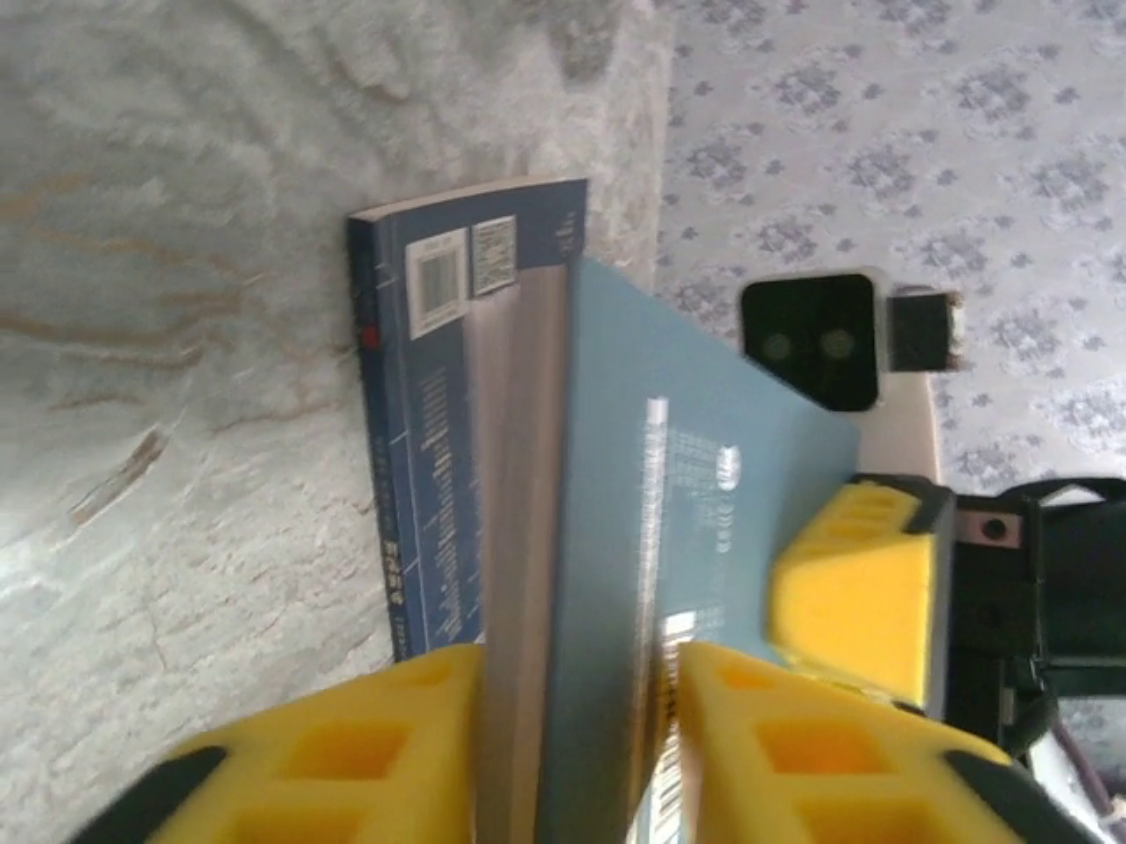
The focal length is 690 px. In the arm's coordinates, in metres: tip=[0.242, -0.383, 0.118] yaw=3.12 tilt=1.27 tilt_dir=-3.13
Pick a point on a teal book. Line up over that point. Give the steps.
Teal book: pixel (662, 470)
Going straight down, the gripper lands at: (36, 551)
Gap right in the image: about 0.009 m
Gap up in the image: about 0.029 m
Image right, in the arm's axes = (cos(yaw), sin(yaw)) = (cos(3.12), sin(3.12)) = (-1.000, 0.022)
Image up, in the arm's axes = (-sin(yaw), cos(yaw)) = (-0.022, -1.000)
Move = gap right * image right + gap up * image up = 0.009 * (-1.000, 0.022) + 0.029 * (-0.022, -1.000) = (-0.010, -0.029) m
Target = tip + move = (0.242, -0.383) + (-0.010, -0.029) = (0.232, -0.412) m
Distance to move = sqrt((-0.010)^2 + (-0.029)^2) = 0.031 m
Lined up before moving (within 0.02 m)? 0.031 >= 0.02, so no
